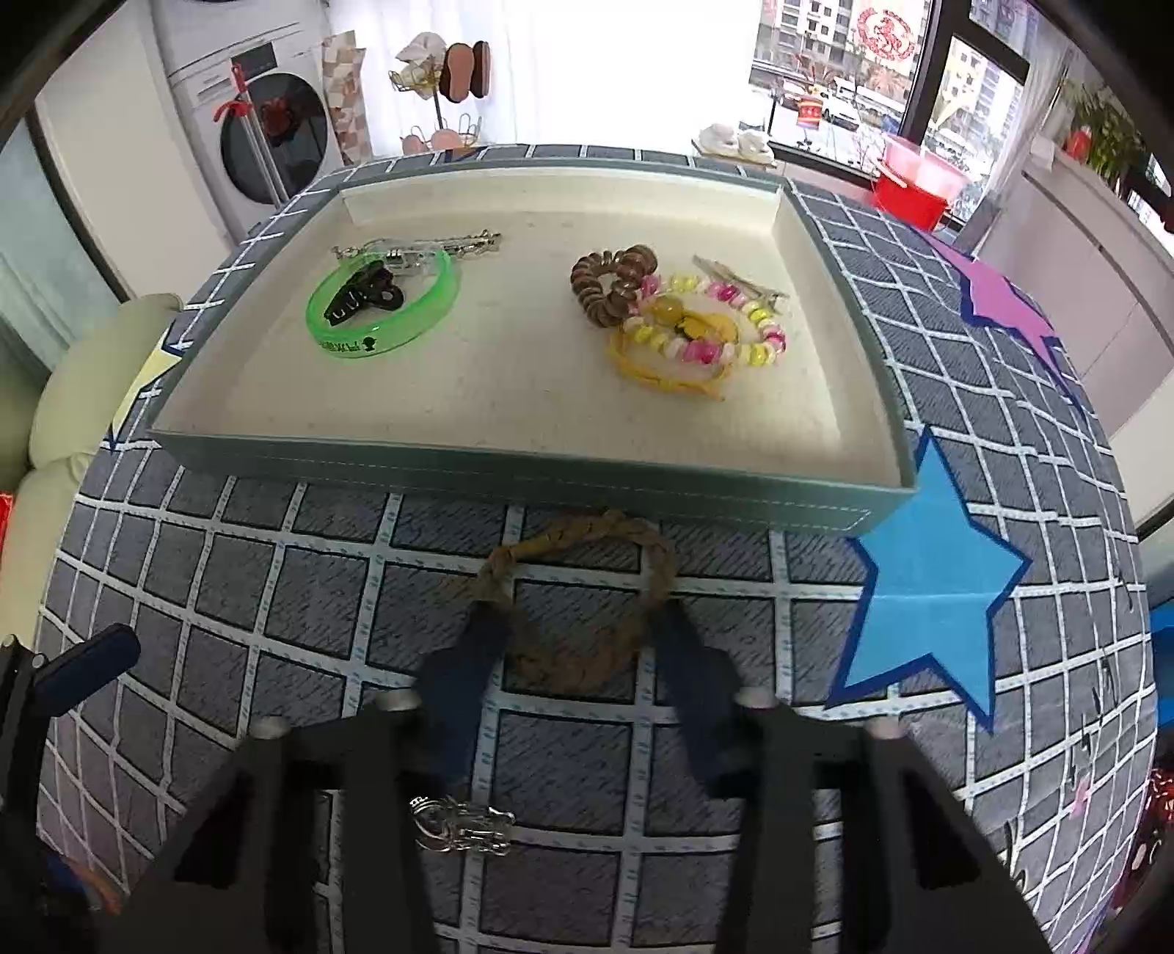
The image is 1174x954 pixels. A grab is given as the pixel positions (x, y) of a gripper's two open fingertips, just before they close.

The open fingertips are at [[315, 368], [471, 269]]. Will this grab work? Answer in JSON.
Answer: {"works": true}

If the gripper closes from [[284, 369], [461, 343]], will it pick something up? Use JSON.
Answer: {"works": false, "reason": "slips"}

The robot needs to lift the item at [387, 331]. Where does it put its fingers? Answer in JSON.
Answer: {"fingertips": [[299, 338], [465, 265]]}

